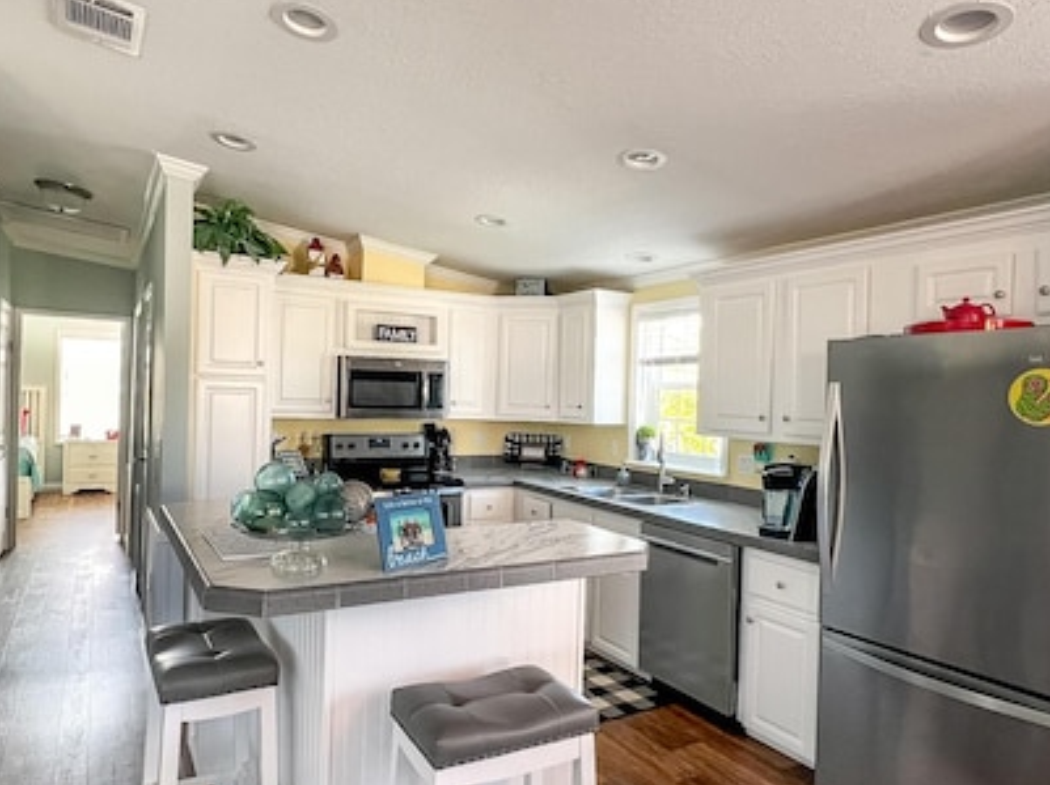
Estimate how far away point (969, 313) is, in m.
2.39
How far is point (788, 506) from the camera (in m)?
2.98
